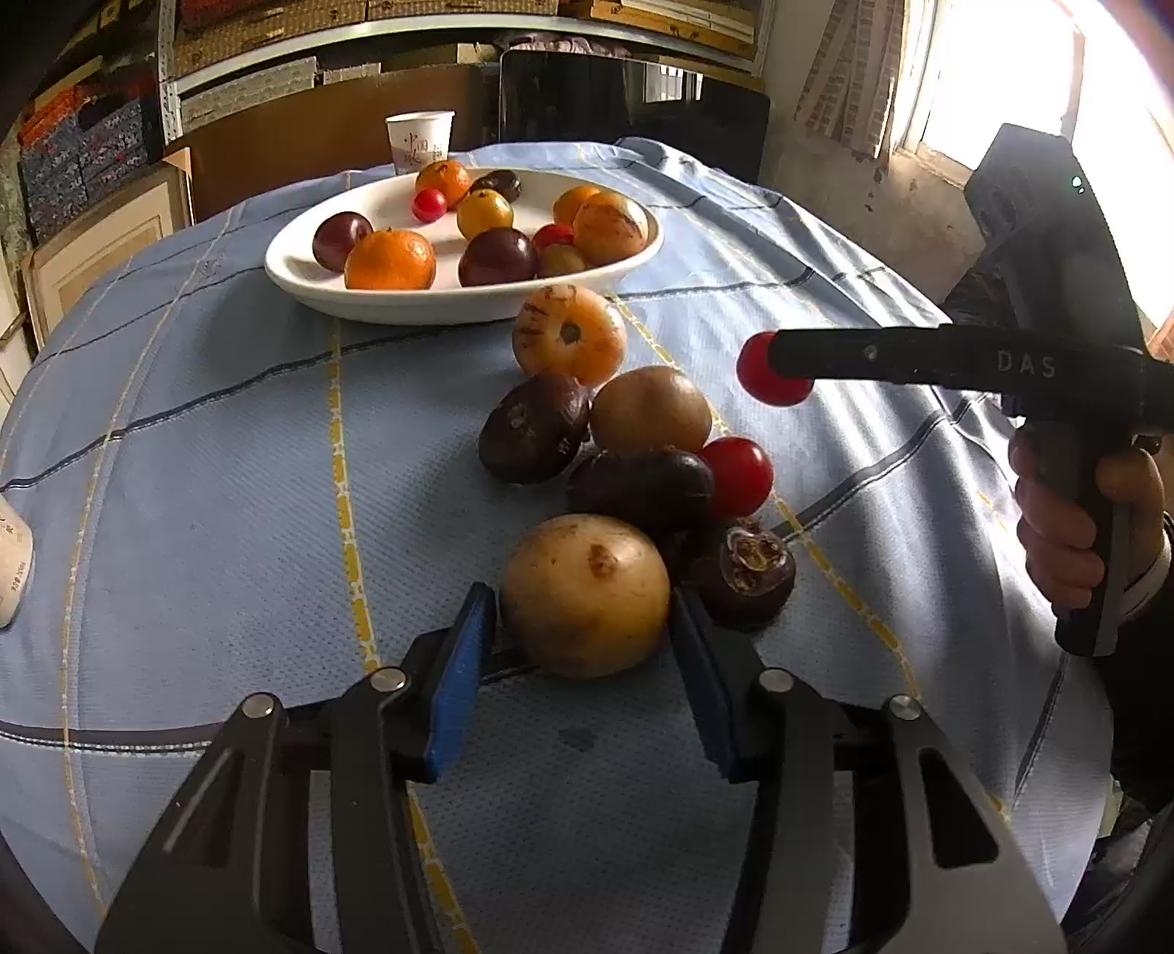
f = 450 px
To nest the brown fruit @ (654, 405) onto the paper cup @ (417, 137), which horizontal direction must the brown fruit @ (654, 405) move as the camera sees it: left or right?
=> Left
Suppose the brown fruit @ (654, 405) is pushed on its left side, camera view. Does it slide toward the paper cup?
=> No
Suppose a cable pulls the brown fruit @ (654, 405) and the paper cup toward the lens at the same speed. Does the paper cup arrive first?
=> No
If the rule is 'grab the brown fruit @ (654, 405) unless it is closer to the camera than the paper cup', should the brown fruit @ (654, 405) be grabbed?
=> No
